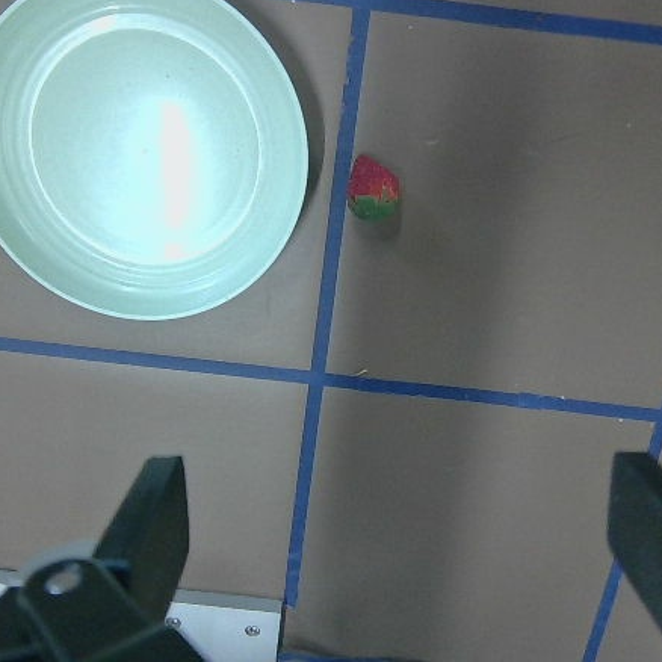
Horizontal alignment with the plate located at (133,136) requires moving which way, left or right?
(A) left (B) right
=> A
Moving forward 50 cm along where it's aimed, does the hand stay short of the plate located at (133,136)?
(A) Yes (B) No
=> B
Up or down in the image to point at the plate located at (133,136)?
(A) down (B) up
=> B
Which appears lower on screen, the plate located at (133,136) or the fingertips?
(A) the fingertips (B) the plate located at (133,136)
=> A
